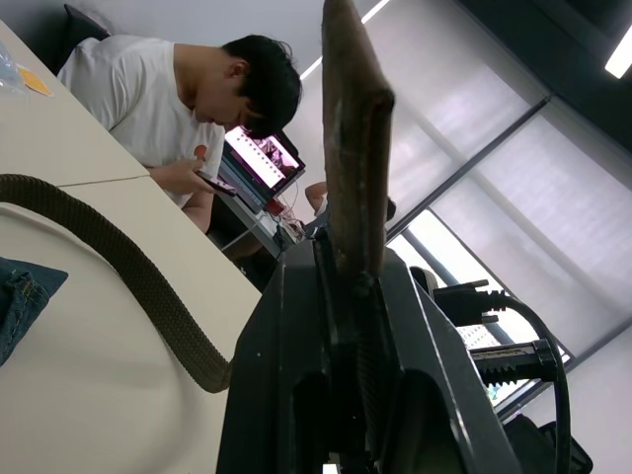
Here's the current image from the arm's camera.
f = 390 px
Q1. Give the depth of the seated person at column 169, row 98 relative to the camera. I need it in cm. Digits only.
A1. 95.2

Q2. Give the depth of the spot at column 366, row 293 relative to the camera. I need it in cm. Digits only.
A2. 6.5

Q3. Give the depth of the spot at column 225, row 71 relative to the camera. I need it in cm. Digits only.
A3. 95.6

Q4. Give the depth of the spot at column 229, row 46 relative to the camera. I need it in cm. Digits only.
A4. 96.4

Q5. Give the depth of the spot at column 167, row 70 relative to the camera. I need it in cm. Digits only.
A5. 93.1

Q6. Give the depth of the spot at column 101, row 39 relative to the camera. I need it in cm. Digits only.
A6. 90.4

